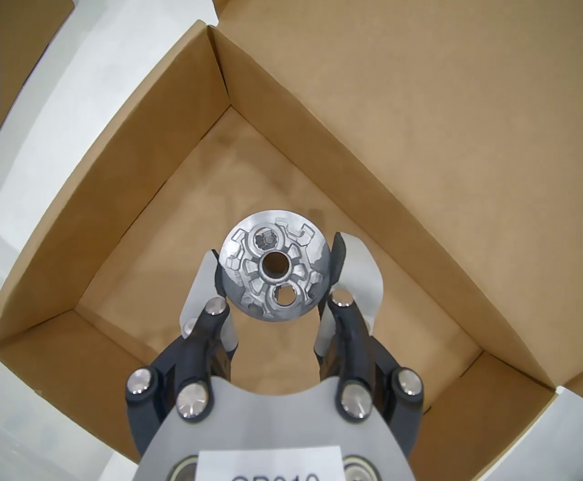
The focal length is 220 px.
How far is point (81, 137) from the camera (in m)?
0.154
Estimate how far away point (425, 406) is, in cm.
20.3
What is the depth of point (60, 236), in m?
0.106
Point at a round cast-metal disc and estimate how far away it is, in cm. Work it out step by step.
Position in the image: (275, 270)
Edge pixels: (274, 210), (274, 321)
Span in pixels = 321 − 210 = 111 px
Actual span ≈ 5.6 cm
Distance from the camera = focal length × actual span ÷ span in pixels = 220 × 5.6 ÷ 111 = 11.1 cm
